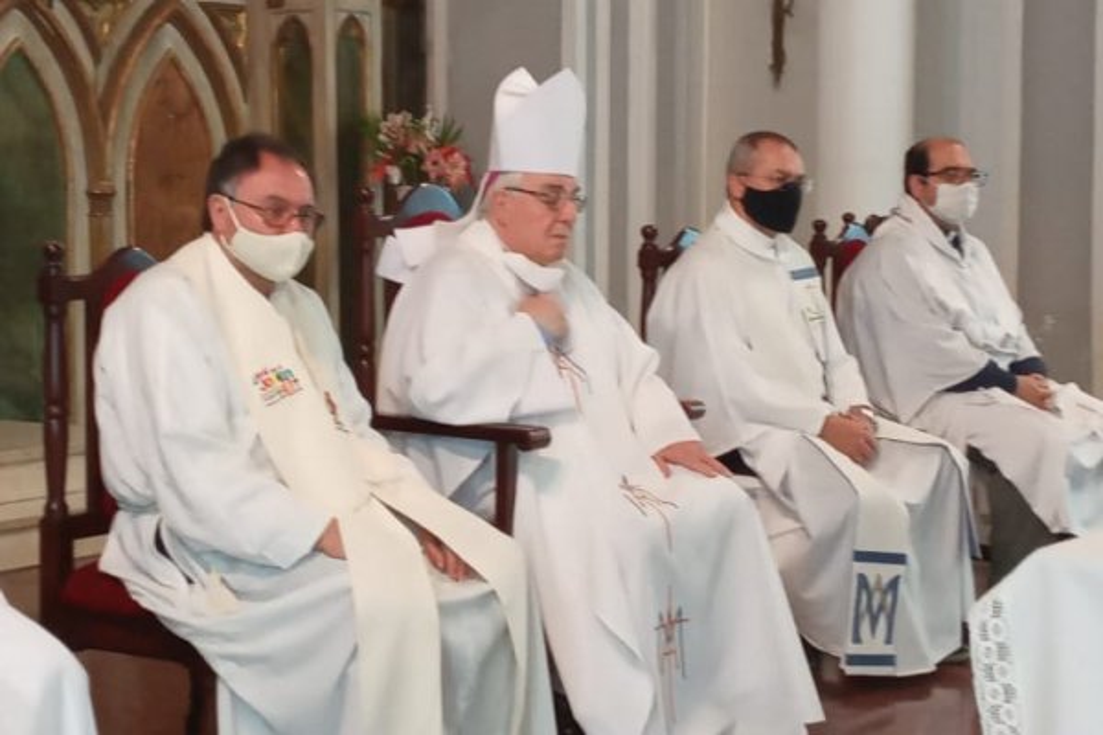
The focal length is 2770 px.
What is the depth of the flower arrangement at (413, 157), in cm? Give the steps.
Edge pixels: (369, 161), (470, 162)
Actual size ≈ 36.6 cm
Apparent size = √((470 - 369)² + (162 - 161)²) = 101 px
Depth = focal length · actual size / apparent size = 2770 · 36.6 / 101 = 1003.8 cm
